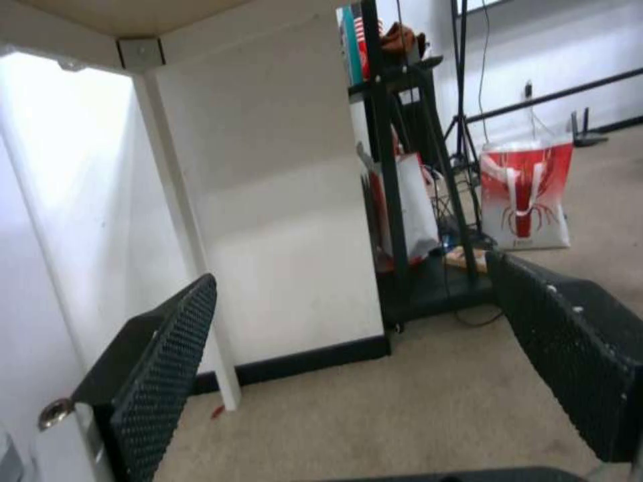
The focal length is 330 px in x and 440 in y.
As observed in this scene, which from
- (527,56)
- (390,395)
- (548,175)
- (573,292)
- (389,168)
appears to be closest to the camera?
(573,292)

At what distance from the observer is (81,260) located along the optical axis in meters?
0.951

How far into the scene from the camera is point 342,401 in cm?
85.7

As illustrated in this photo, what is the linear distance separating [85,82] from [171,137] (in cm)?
26.6

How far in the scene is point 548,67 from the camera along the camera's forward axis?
8.757ft

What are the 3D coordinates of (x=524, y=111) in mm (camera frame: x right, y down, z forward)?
(1685, -870, 2738)

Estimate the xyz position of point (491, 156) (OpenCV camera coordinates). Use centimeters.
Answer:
(66.6, -27.6, 129.7)

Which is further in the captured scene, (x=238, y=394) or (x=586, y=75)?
(x=586, y=75)

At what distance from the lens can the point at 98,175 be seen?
0.892 metres

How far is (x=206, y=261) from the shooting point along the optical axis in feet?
3.048

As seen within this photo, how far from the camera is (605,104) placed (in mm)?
2696

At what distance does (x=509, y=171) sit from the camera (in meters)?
1.252

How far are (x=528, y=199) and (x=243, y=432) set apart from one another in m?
1.157

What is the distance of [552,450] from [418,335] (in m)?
0.431

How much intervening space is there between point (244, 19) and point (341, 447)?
0.724 metres

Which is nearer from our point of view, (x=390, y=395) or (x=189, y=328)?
(x=189, y=328)

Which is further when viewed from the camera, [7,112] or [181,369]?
[7,112]

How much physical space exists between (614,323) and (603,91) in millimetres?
3558

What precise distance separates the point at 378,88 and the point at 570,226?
1.041 metres

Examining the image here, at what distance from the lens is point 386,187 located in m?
0.986

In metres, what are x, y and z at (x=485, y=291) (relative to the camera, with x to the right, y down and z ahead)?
(0.475, 0.093, 0.959)

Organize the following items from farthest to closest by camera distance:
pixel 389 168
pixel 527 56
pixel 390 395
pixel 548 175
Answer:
pixel 527 56 > pixel 548 175 > pixel 389 168 > pixel 390 395

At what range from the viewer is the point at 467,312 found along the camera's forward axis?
3.412 feet
